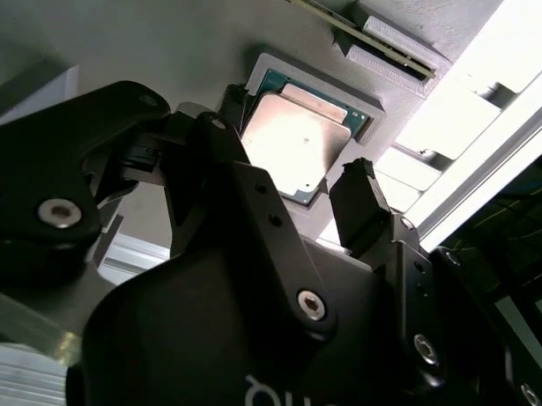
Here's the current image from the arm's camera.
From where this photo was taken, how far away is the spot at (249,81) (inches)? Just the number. 5.4
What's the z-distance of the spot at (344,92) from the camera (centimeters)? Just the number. 14.1
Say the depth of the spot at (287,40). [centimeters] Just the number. 13.8
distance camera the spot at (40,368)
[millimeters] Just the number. 335
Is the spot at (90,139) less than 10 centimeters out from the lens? Yes
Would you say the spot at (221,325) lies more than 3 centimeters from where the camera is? Yes
